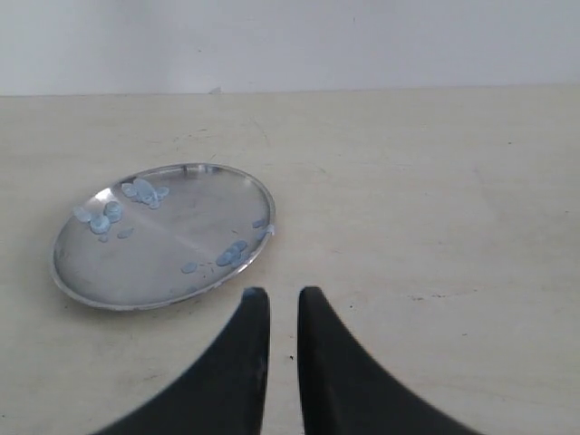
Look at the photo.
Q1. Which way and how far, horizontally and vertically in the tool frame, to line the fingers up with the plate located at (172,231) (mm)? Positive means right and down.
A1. (-102, 100)

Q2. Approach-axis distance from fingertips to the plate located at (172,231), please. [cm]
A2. 27.1

